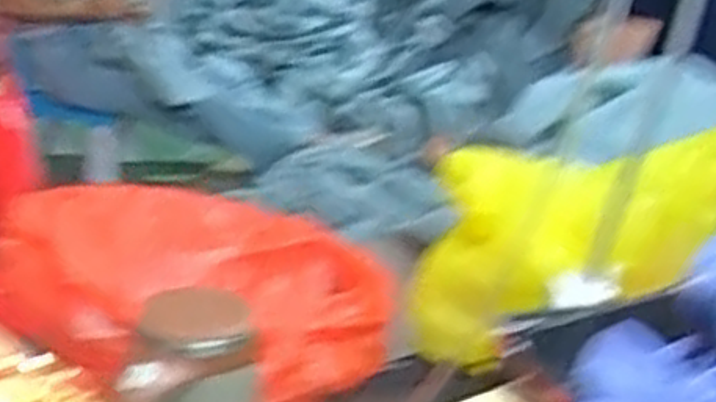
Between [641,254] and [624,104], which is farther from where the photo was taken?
[624,104]

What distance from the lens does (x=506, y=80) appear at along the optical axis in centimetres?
295.3

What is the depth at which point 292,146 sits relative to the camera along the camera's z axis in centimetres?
275.9

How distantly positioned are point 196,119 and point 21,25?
0.524 metres

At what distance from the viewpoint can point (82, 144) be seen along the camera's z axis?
2810 millimetres

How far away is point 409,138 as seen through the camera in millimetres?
2967

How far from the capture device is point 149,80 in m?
2.793

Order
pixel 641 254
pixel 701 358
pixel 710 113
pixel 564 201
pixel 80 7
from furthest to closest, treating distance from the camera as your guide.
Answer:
pixel 80 7, pixel 710 113, pixel 564 201, pixel 641 254, pixel 701 358

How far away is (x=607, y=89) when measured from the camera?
1178 mm

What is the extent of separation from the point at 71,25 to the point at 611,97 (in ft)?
6.367

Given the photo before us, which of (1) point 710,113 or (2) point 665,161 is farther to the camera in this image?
(1) point 710,113

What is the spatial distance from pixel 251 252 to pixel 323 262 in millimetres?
60

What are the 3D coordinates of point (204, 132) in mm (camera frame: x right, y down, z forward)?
(-389, -174, 2781)

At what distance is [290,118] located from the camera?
2865mm

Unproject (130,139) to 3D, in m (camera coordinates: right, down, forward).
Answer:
(-0.578, -0.155, 2.791)

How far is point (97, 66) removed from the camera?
2.793 meters

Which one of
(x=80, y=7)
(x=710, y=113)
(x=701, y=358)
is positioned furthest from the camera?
(x=80, y=7)

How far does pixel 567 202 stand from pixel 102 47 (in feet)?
7.022

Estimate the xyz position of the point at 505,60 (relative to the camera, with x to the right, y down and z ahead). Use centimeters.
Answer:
(39.3, -37.5, 294.9)

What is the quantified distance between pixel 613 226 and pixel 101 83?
2186 millimetres

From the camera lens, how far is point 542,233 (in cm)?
84.6

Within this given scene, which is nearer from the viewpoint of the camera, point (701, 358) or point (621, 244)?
point (701, 358)

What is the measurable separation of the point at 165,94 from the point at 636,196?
2.069 m
